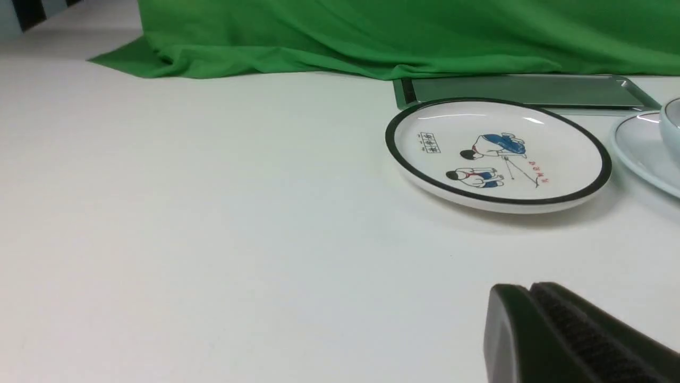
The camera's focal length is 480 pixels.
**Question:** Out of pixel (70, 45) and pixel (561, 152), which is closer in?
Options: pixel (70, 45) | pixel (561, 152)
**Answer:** pixel (561, 152)

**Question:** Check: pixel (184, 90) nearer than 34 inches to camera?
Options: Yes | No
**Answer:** Yes

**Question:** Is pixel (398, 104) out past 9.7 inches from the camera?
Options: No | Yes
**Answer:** Yes

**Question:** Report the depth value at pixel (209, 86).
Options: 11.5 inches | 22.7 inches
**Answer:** 22.7 inches

